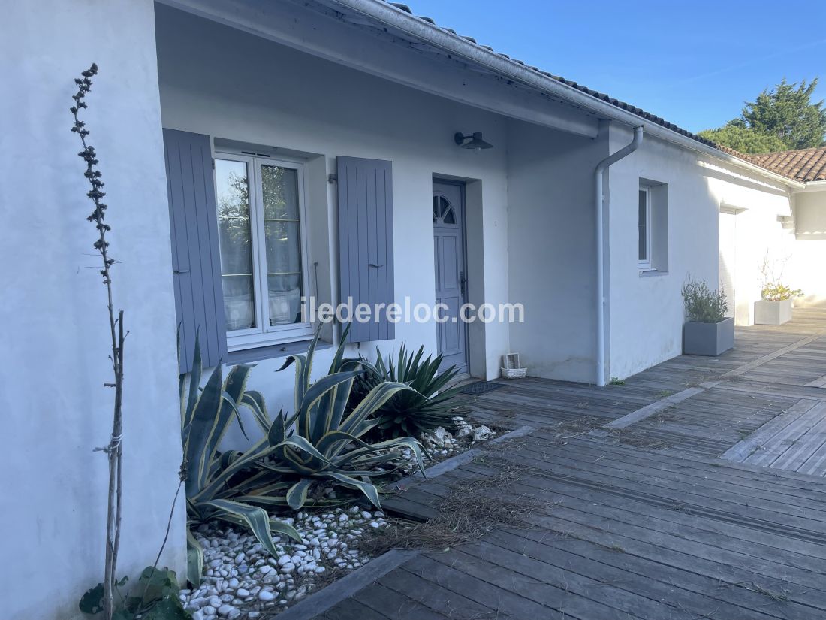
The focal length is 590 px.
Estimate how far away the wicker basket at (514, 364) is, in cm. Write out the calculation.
Edges: (500, 368), (527, 369)
Actual size ≈ 30.6 cm
Size in the image = √((527 − 500)² + (369 − 368)²) = 27 px
Distance from the camera = focal length × actual size / size in the image = 590 × 30.6 / 27 = 668.7 cm
